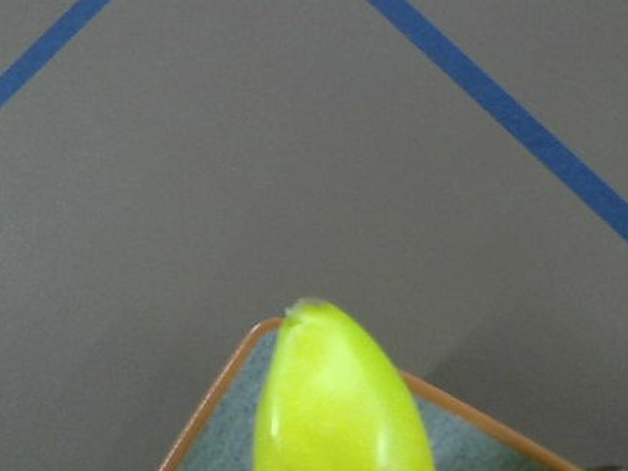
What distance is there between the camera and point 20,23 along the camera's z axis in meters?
0.293

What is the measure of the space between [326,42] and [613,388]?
0.538 feet

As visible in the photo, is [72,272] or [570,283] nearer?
[570,283]

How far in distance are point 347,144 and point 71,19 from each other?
0.127 m

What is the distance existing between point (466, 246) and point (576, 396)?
0.211ft

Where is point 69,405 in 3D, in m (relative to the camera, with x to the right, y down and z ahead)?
(-0.094, 0.066, 0.274)

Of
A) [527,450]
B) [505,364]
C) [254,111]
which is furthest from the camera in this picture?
[254,111]

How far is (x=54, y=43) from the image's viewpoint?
0.291 metres

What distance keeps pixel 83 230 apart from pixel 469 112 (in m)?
0.156

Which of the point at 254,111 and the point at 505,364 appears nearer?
the point at 505,364

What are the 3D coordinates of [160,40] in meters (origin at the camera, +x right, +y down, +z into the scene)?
(-0.062, -0.079, 0.285)

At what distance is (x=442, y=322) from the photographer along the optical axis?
259 millimetres

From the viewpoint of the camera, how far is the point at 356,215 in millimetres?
267

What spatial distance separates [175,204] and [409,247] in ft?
0.300

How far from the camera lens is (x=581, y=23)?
264 mm

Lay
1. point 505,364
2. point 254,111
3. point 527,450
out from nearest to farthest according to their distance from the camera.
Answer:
point 527,450
point 505,364
point 254,111

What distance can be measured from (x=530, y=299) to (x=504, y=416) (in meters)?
0.042

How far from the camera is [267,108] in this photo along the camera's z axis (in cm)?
27.6

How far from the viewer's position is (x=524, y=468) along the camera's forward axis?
199 mm

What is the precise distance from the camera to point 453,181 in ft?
0.865

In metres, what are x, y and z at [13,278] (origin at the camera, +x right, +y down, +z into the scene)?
(-0.120, 0.017, 0.283)

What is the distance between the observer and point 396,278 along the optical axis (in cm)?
26.3

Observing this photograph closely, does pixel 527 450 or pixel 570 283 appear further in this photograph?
pixel 570 283
